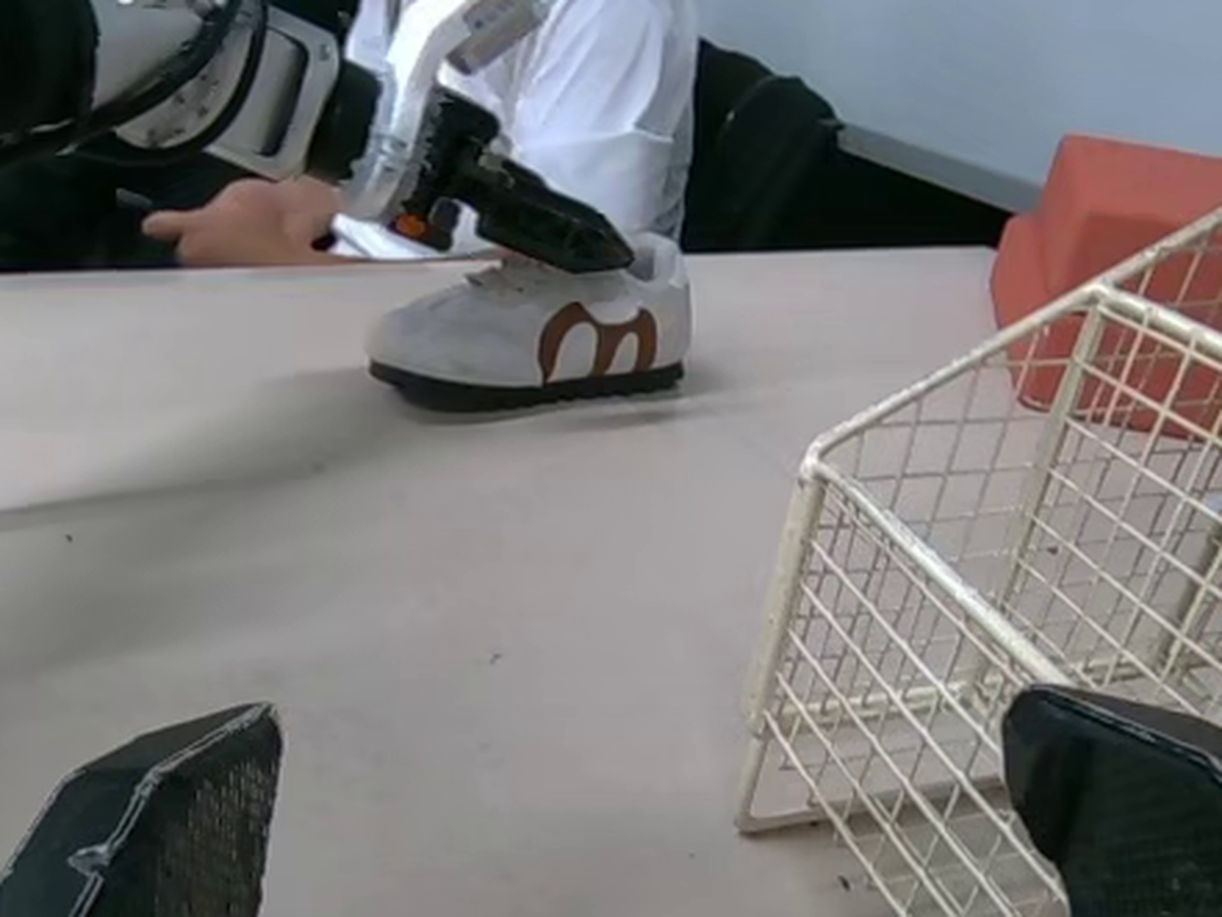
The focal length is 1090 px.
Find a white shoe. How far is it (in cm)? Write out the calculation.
Location: (525, 336)
Endpoints: (373, 363), (690, 307)
Span in the image = √((690 - 373)² + (363 - 307)²) = 322 px
Real span ≈ 14.4 cm
Distance = focal length · real span / span in the image = 1090 · 14.4 / 322 = 48.7 cm
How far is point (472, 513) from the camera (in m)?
0.401
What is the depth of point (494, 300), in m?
0.462
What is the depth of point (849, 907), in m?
0.263
